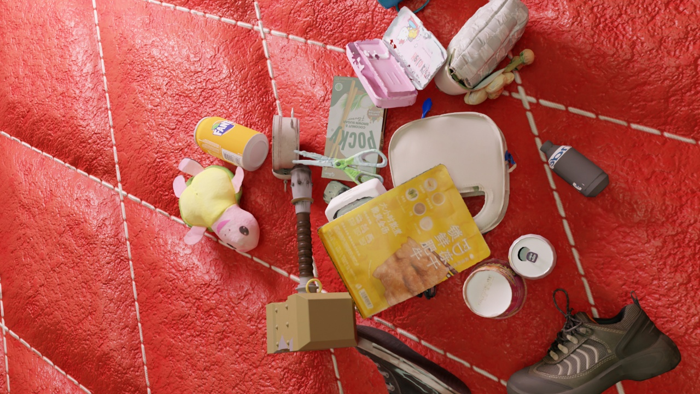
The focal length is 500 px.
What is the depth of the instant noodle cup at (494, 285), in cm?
77.2
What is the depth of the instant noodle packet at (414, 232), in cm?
79.2
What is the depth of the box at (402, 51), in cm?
86.4
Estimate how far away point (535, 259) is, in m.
0.713
